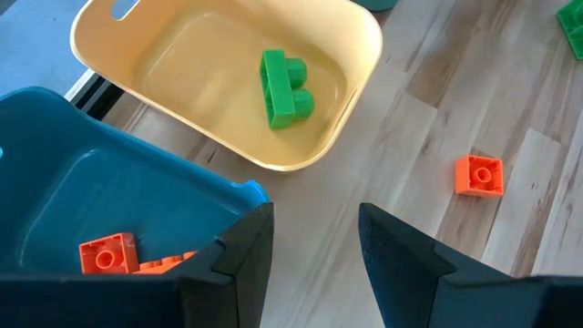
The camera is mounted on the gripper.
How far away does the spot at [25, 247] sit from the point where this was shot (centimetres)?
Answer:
Close to 23.7 centimetres.
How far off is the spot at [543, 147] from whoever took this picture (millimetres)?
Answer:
The spot at [543, 147] sits about 290 millimetres away.
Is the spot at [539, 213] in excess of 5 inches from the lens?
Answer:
Yes
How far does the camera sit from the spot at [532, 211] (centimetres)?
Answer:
About 27.4 centimetres from the camera.
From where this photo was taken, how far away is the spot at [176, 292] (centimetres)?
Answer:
3.4 centimetres, roughly.
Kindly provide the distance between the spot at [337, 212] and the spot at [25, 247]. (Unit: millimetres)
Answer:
It's about 260 millimetres.
